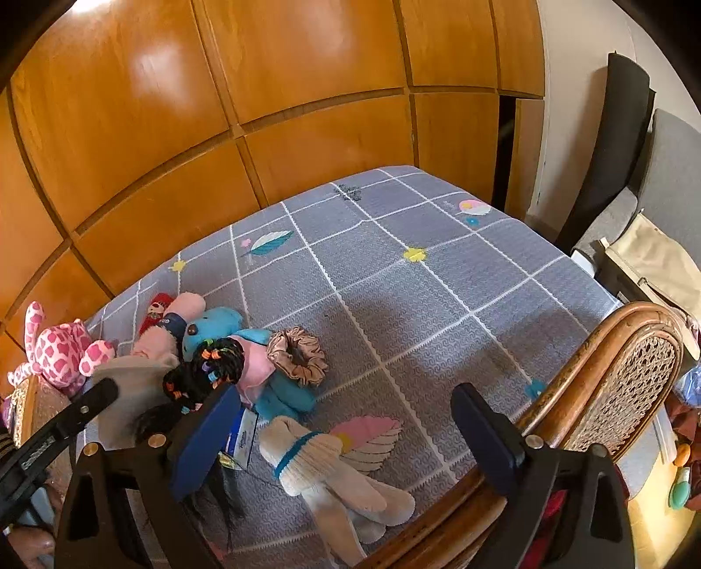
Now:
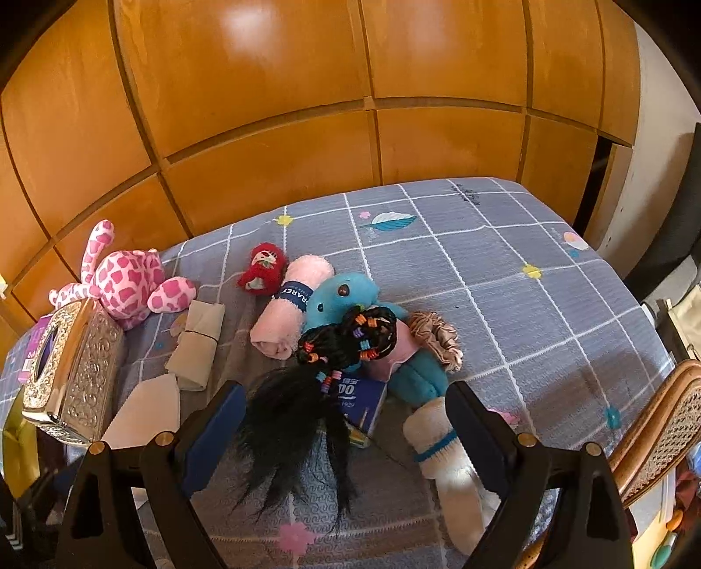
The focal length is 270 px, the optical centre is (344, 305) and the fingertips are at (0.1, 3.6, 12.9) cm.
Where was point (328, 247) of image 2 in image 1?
[213, 284]
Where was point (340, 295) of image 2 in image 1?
[189, 334]
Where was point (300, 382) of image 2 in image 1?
[171, 417]
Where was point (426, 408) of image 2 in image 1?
[271, 427]
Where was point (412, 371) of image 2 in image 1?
[271, 392]
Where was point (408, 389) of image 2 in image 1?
[266, 411]
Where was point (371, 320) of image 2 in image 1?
[214, 352]
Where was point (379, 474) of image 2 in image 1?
[259, 494]
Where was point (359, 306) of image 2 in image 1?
[207, 341]
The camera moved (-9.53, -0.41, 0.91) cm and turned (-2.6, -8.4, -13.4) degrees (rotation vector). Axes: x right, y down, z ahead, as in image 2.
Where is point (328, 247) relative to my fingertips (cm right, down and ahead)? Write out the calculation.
Same point in image 1: (213, 284)
Lens distortion: too large to triangulate
Depth ≈ 34.9 cm
Right of the camera = (x − centre x) × depth / focal length = (328 − 344) × 34.9 / 270 = -2.1 cm
Down from the camera = (y − centre y) × depth / focal length = (247 − 305) × 34.9 / 270 = -7.5 cm
From the fingertips = (right, down, depth) − fingertips = (-2.1, -7.5, 34.9) − (0.1, 3.6, 12.9) = (-2.2, -11.1, 22.0) cm
Between the fingers? no
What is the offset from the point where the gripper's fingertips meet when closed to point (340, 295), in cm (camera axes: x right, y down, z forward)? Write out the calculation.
Same point in image 1: (189, 334)
Lens distortion: too large to triangulate
Depth ≈ 20.7 cm
Right of the camera = (x − centre x) × depth / focal length = (340 − 344) × 20.7 / 270 = -0.3 cm
Down from the camera = (y − centre y) × depth / focal length = (295 − 305) × 20.7 / 270 = -0.8 cm
From the fingertips = (right, down, depth) − fingertips = (-0.3, -0.8, 20.7) − (0.1, 3.6, 12.9) = (-0.4, -4.4, 7.8) cm
Between the fingers? no
